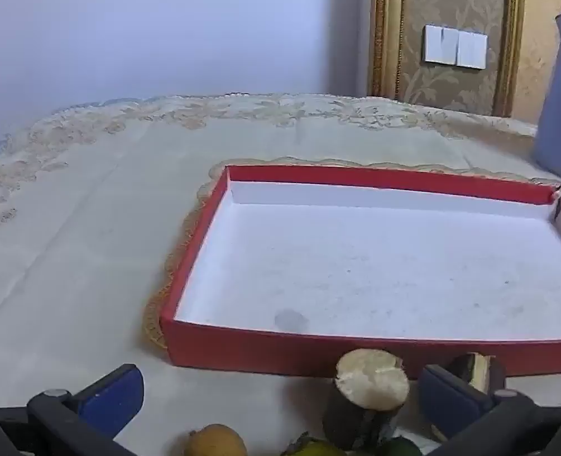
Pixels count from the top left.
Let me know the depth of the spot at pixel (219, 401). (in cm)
18.9 centimeters
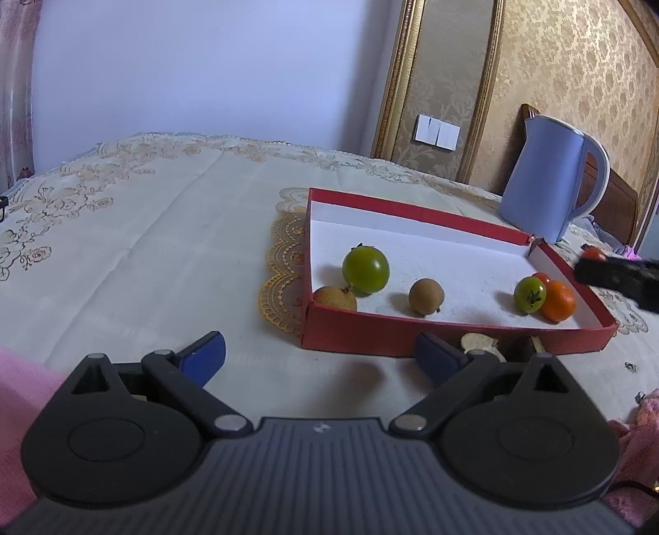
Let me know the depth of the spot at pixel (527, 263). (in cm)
34.4 centimeters
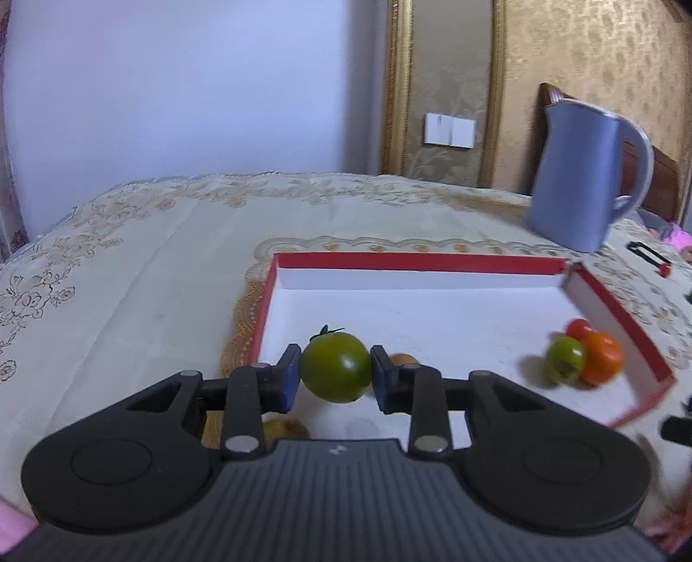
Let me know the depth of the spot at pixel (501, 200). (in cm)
57.6 centimeters
